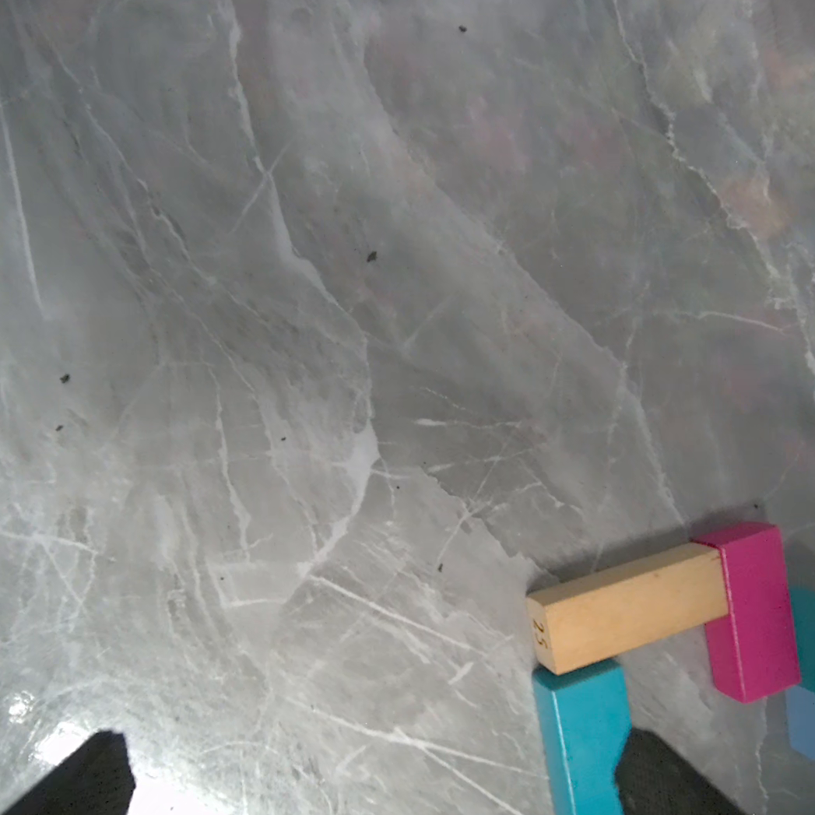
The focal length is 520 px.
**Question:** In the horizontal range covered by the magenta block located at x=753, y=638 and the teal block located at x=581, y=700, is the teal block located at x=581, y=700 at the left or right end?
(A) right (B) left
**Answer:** B

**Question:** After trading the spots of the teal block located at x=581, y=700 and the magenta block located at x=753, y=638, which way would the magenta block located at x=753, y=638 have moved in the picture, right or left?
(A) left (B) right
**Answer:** A

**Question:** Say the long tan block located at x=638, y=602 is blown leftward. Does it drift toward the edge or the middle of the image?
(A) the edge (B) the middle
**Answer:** B

